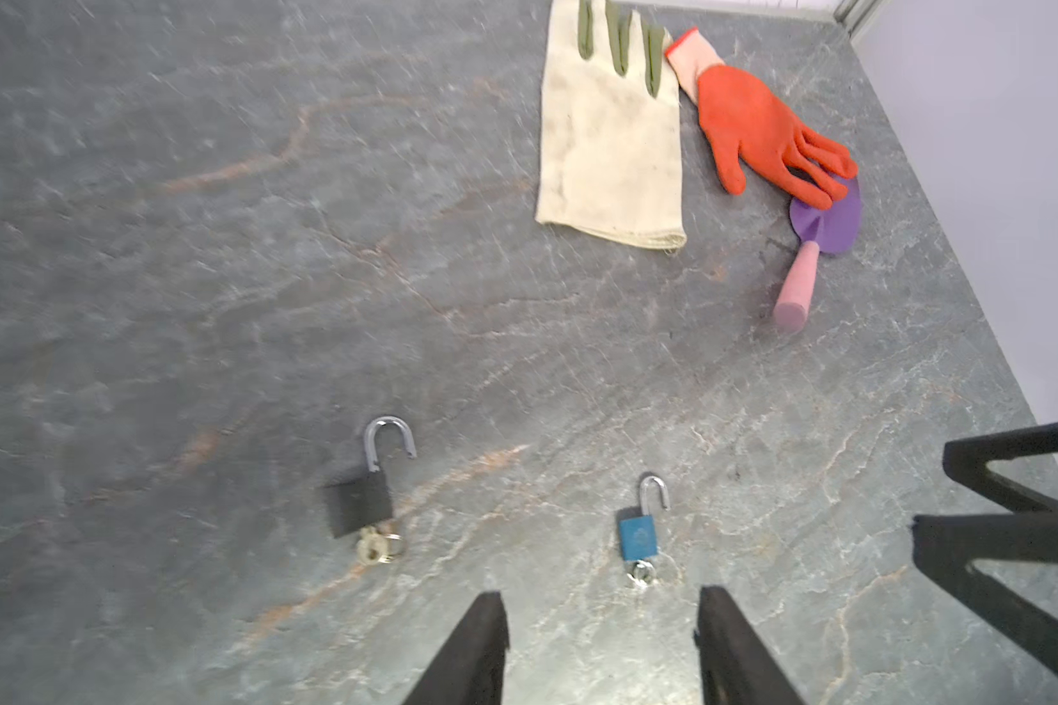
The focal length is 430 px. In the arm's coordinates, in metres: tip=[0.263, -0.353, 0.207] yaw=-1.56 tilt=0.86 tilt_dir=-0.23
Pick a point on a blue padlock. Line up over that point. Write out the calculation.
Blue padlock: pixel (639, 542)
Spot straight below the gripper: (504, 571)
Gap right in the picture ≈ 0.086 m
Gap up in the picture ≈ 0.016 m
Picture right, in the arm's axes = (cos(yaw), sin(yaw)) = (cos(-1.56), sin(-1.56)) = (0.011, -1.000)
Picture up, in the arm's axes = (-sin(yaw), cos(yaw)) = (1.000, 0.011)
Move = gap right × picture right + gap up × picture up = 0.086 × (0.011, -1.000) + 0.016 × (1.000, 0.011) = (0.017, -0.086) m
Target = tip + move = (0.263, -0.353) + (0.017, -0.086) = (0.280, -0.439) m
Length of the move = √(0.017² + (-0.086)²) = 0.088 m
Already lined up (within 0.02 m)? 0.088 ≥ 0.02, so no
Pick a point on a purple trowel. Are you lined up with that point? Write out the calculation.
Purple trowel: pixel (826, 229)
Spot straight below the gripper: (504, 571)
Gap right in the picture ≈ 0.286 m
Gap up in the picture ≈ 0.281 m
Picture right, in the arm's axes = (cos(yaw), sin(yaw)) = (cos(-1.56), sin(-1.56)) = (0.011, -1.000)
Picture up, in the arm's axes = (-sin(yaw), cos(yaw)) = (1.000, 0.011)
Move = gap right × picture right + gap up × picture up = 0.286 × (0.011, -1.000) + 0.281 × (1.000, 0.011) = (0.284, -0.283) m
Target = tip + move = (0.263, -0.353) + (0.284, -0.283) = (0.547, -0.636) m
Length of the move = √(0.284² + (-0.283)²) = 0.401 m
Lined up (within 0.02 m)? 0.401 ≥ 0.02, so no
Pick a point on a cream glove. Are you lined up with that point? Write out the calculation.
Cream glove: pixel (609, 155)
Spot straight below the gripper: (504, 571)
Gap right in the picture ≈ 0.067 m
Gap up in the picture ≈ 0.311 m
Picture right, in the arm's axes = (cos(yaw), sin(yaw)) = (cos(-1.56), sin(-1.56)) = (0.011, -1.000)
Picture up, in the arm's axes = (-sin(yaw), cos(yaw)) = (1.000, 0.011)
Move = gap right × picture right + gap up × picture up = 0.067 × (0.011, -1.000) + 0.311 × (1.000, 0.011) = (0.312, -0.064) m
Target = tip + move = (0.263, -0.353) + (0.312, -0.064) = (0.575, -0.417) m
Length of the move = √(0.312² + (-0.064)²) = 0.318 m
Lined up (within 0.02 m)? 0.318 ≥ 0.02, so no
